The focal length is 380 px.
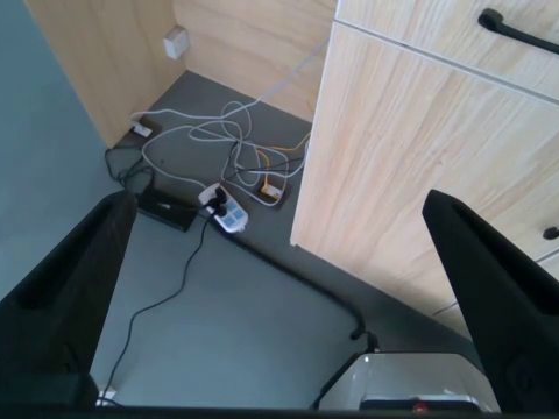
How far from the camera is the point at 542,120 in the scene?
1.575 feet

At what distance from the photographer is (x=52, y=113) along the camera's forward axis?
124.5cm

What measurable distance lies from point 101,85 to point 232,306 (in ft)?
2.331

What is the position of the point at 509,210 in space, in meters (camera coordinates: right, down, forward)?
(0.350, 0.001, 0.614)

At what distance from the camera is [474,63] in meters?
0.463

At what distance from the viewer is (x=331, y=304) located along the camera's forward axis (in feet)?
3.457

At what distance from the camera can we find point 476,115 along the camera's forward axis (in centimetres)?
51.3

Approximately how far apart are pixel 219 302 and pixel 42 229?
0.552m

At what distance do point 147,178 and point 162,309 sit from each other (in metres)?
0.400

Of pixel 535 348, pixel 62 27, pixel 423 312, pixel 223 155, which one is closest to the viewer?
pixel 535 348

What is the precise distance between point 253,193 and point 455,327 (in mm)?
651

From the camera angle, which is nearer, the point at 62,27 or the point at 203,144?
the point at 62,27

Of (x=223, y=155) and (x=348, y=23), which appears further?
(x=223, y=155)

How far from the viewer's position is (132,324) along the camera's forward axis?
0.974m

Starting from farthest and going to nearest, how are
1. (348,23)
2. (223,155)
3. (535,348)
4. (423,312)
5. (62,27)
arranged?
(223,155)
(423,312)
(62,27)
(348,23)
(535,348)

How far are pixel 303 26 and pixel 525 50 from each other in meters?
0.673

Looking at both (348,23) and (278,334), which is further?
(278,334)

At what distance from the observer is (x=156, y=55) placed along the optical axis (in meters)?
1.188

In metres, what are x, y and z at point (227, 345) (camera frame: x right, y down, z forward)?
(-0.133, 0.346, 0.976)

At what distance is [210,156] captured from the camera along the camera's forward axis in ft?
3.944

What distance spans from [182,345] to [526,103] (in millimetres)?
865

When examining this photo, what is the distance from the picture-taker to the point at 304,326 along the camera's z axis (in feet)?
3.347

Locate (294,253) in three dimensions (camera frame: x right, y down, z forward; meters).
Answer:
(0.040, 0.123, 1.103)
